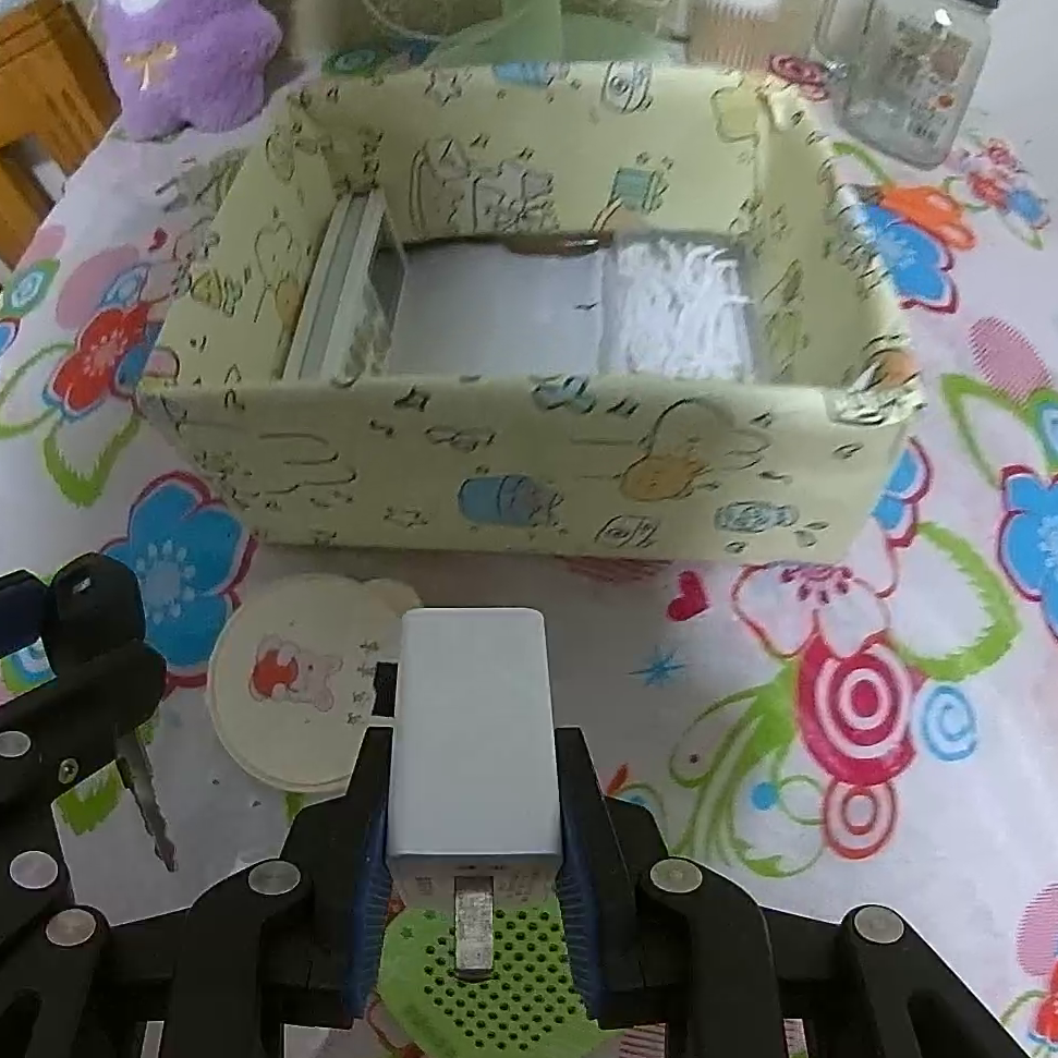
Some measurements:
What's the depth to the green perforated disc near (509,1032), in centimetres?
About 16.8 cm.
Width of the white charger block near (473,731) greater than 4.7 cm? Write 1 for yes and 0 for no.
0
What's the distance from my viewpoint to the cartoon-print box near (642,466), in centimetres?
About 15.5 cm.
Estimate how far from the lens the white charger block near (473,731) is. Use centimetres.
About 10.1 cm.
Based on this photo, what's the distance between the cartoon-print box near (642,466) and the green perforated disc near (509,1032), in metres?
About 0.165 m.
